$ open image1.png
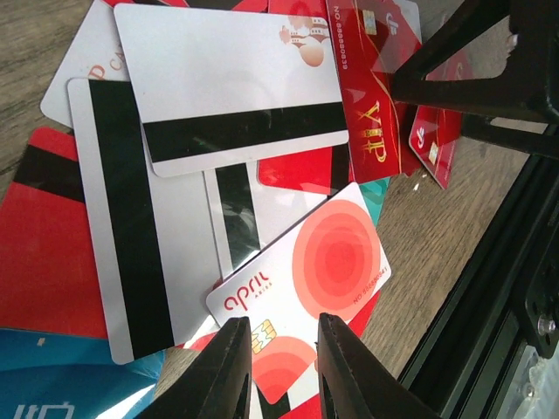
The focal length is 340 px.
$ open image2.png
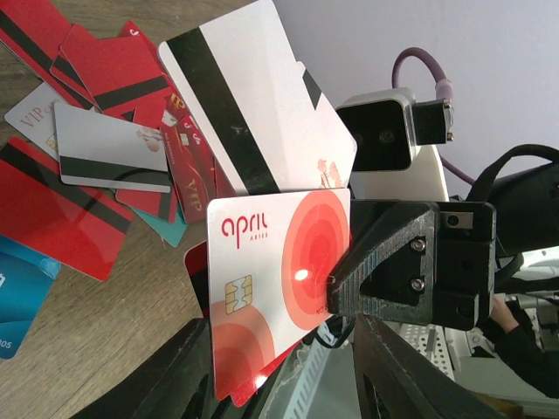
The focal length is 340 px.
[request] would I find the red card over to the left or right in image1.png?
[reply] Left.
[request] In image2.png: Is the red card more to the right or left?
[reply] Left.
